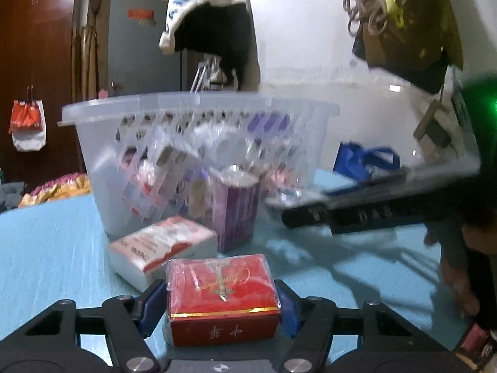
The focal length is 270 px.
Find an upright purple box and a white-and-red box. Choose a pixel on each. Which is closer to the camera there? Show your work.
Upright purple box: at (236, 210), depth ≈ 21.0 cm
White-and-red box: at (160, 246), depth ≈ 18.7 cm
Compare the depths: 18.7 < 21.0
Closer to the camera: white-and-red box
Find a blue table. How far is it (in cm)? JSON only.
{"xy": [31, 243], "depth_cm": 23.2}
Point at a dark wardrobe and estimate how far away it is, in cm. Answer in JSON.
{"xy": [31, 60], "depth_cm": 152.8}
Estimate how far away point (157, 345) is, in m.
0.136
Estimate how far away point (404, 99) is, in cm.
57.1
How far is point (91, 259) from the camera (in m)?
0.214
